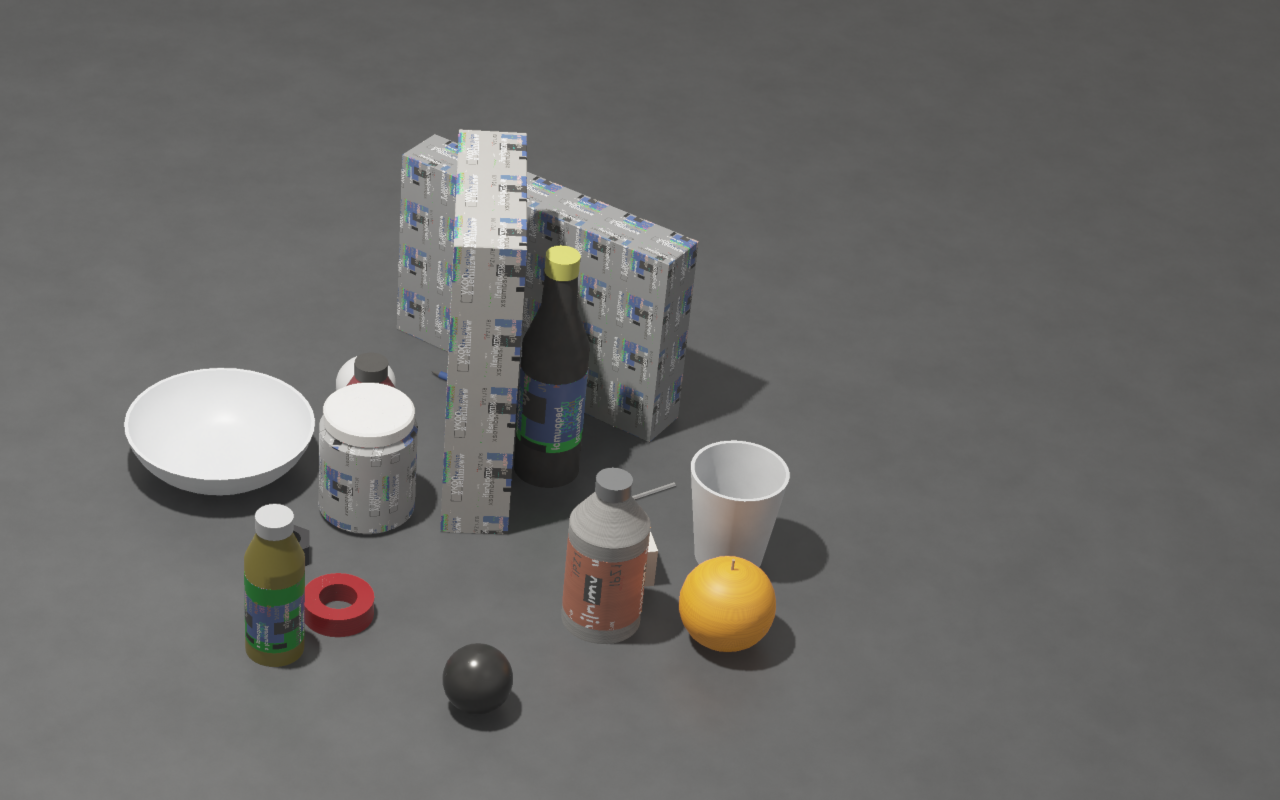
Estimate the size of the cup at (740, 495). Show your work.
Physical size ≈ 10.4 cm
Opposite edges: (740, 441), (740, 557)
Size in the image = 557 - 441 = 116 px
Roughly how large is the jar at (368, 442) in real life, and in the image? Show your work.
Physical size ≈ 13.0 cm
Opposite edges: (368, 383), (368, 533)
Size in the image = 533 - 383 = 150 px
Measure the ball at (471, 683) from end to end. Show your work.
Physical size ≈ 5.6 cm
Opposite edges: (452, 703), (502, 653)
Size in the image = √((502 - 452)² + (703 - 653)²) = 71 px
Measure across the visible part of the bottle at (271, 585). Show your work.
Physical size ≈ 4.7 cm
Opposite edges: (244, 585), (304, 585)
Size in the image = 304 - 244 = 60 px
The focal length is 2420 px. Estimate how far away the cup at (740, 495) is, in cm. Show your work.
Distance from the camera = focal length · physical size / size in the image = 2420 · 10.4 / 116 = 217.0 cm
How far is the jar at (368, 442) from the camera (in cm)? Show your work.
Distance from the camera = focal length · physical size / size in the image = 2420 · 13.0 / 150 = 209.7 cm
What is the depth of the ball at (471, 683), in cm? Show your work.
Distance from the camera = focal length · physical size / size in the image = 2420 · 5.6 / 71 = 190.9 cm
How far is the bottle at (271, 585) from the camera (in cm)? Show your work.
Distance from the camera = focal length · physical size / size in the image = 2420 · 4.7 / 60 = 189.6 cm
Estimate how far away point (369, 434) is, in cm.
205.2
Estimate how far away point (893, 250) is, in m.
2.577
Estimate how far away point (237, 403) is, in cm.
222.1
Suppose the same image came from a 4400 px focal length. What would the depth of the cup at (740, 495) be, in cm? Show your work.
Distance from the camera = focal length · physical size / size in the image = 4400 · 10.4 / 116 = 394.5 cm
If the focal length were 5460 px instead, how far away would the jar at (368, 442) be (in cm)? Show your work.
Distance from the camera = focal length · physical size / size in the image = 5460 · 13.0 / 150 = 473.2 cm
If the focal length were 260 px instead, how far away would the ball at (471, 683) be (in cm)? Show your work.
Distance from the camera = focal length · physical size / size in the image = 260 · 5.6 / 71 = 20.5 cm
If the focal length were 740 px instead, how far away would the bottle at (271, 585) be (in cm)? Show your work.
Distance from the camera = focal length · physical size / size in the image = 740 · 4.7 / 60 = 58.0 cm
